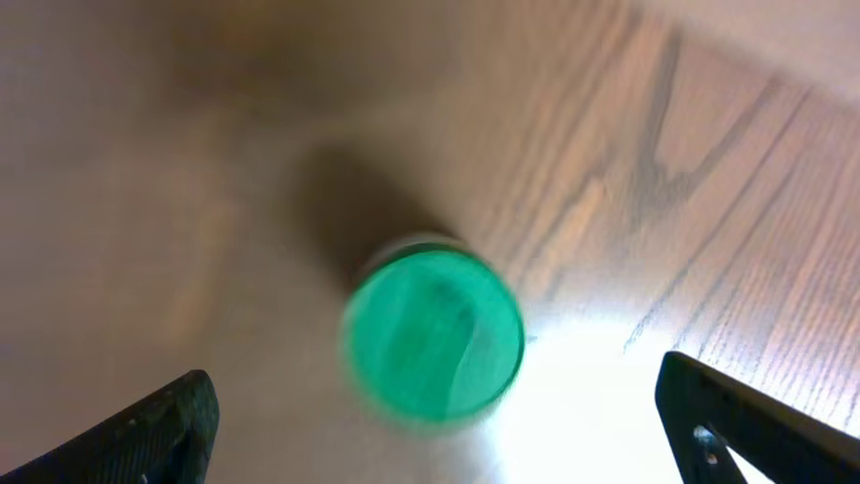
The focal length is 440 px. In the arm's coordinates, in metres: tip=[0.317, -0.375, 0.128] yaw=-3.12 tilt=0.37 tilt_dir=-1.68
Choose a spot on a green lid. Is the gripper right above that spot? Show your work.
Green lid: at (434, 336)
Spot straight below the gripper: (418, 333)
Offset right in the picture ≈ 0.006 m
Offset up in the picture ≈ -0.001 m
Picture right, in the arm's axes = (cos(yaw), sin(yaw)) = (cos(-3.12), sin(-3.12)) = (-1.000, -0.022)
Picture up, in the arm's axes = (-sin(yaw), cos(yaw)) = (0.022, -1.000)
Move = offset right · picture right + offset up · picture up = 0.006 · (-1.000, -0.022) + (-0.001) · (0.022, -1.000) = (-0.006, 0.001) m
Goal = tip + move = (0.317, -0.375) + (-0.006, 0.001) = (0.311, -0.374) m
Distance to move = √((-0.006)² + 0.001²) = 0.006 m
Lined up (within 0.02 m)? 0.006 < 0.02, so yes
